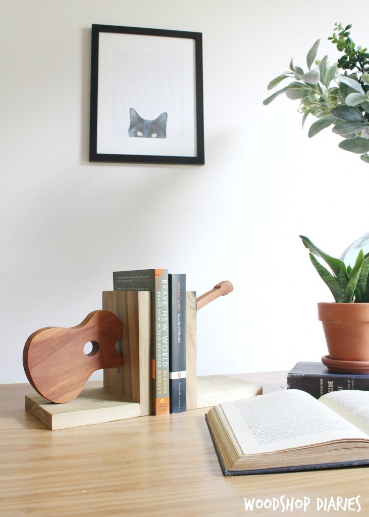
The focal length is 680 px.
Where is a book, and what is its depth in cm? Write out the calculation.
Position in the image: (157, 326)
Opposite edges: (144, 269), (167, 413)
Size in the image = sqrt((167 - 144)^2 + (413 - 269)^2) = 146 px
Physical size ≈ 20.5 cm
Depth = focal length * physical size / size in the image = 680 * 20.5 / 146 = 95.5 cm
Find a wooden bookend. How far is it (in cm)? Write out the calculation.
Position in the image: (131, 346)
Opposite edges: (128, 292), (142, 415)
Size in the image = sqrt((142 - 128)^2 + (415 - 292)^2) = 124 px
Physical size ≈ 17.5 cm
Depth = focal length * physical size / size in the image = 680 * 17.5 / 124 = 96.0 cm
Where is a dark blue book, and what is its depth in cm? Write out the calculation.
Position in the image: (177, 343)
Opposite edges: (177, 274), (177, 412)
Size in the image = 412 - 274 = 138 px
Physical size ≈ 19.7 cm
Depth = focal length * physical size / size in the image = 680 * 19.7 / 138 = 97.1 cm
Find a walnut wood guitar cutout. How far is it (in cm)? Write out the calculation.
Position in the image: (69, 357)
Opposite edges: (29, 381), (120, 324)
Size in the image = sqrt((120 - 29)^2 + (381 - 324)^2) = 107 px
Physical size ≈ 14.5 cm
Depth = focal length * physical size / size in the image = 680 * 14.5 / 107 = 92.1 cm
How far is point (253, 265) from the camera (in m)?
1.265
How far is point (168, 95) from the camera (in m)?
1.243
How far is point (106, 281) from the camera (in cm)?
120.7
